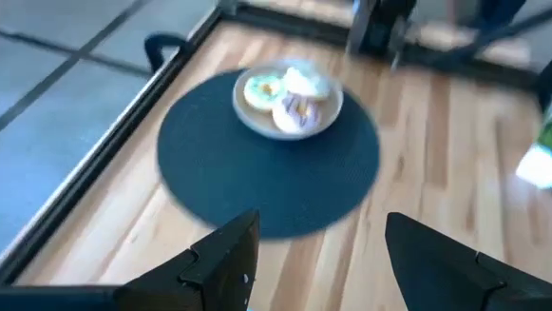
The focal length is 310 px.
Tell me the sideways distance I'd have to cover to line up with the pink iced donut. Give it in cm. Left: 2.2 cm
Along the gripper's pointing direction, would the pink iced donut lie beyond a 31 cm advance? (yes/no) Yes
